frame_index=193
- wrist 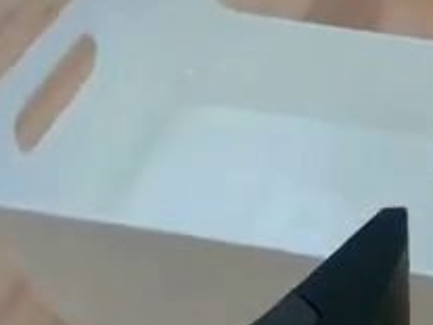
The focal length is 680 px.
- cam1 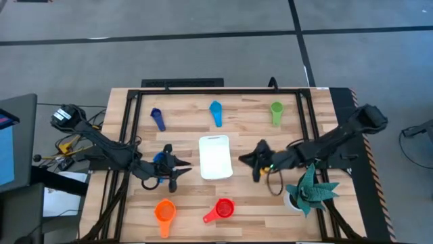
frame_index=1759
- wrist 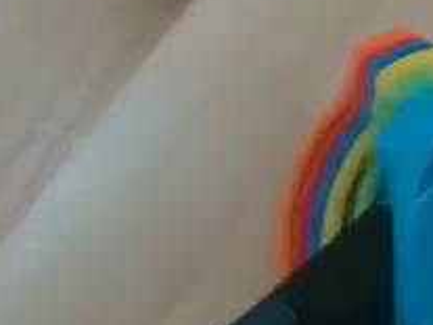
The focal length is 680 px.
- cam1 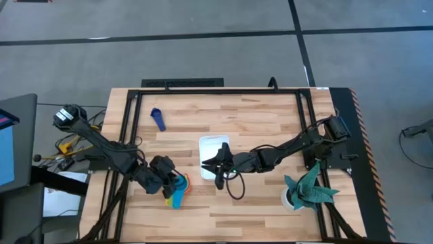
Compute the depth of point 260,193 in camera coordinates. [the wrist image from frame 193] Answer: It's roughly 33.3 centimetres from the lens.
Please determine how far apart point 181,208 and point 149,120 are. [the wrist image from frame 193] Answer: Approximately 4.5 centimetres.
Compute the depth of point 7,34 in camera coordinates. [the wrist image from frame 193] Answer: Roughly 45.6 centimetres.
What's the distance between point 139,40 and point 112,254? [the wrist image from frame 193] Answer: 12.8 centimetres
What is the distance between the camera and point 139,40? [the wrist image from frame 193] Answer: Its depth is about 32.6 centimetres.
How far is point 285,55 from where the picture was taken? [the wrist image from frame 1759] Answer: Point 285,55 sits about 21.1 centimetres away.
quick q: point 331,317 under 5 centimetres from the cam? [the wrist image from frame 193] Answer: No.
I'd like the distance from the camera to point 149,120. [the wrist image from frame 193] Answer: Looks like 34.3 centimetres.
